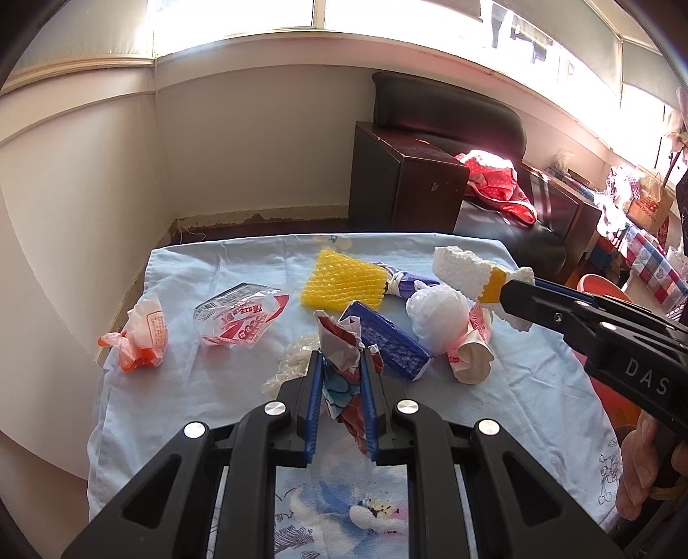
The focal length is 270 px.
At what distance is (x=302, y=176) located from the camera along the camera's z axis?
3.960 feet

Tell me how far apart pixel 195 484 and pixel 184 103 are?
1.337m

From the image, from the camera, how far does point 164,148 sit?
3.020ft

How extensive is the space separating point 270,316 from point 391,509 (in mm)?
178

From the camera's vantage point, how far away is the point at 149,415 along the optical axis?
0.526 ft

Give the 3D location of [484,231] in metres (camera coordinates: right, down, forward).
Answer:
(0.423, -0.176, 0.691)

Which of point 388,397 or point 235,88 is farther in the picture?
point 235,88

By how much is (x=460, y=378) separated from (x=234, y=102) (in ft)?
4.099

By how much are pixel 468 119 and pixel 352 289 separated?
1.118 m

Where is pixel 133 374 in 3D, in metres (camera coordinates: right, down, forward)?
(-0.191, 0.077, 0.180)

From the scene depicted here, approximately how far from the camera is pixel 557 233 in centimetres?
74.8

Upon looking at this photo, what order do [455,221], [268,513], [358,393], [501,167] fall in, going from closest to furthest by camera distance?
[268,513] < [358,393] < [455,221] < [501,167]

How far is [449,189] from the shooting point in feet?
1.877

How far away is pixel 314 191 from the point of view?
1.283m

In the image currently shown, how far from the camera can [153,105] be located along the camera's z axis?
74.5 cm

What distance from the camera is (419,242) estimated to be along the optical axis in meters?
0.350

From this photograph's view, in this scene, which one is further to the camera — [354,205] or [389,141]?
[354,205]
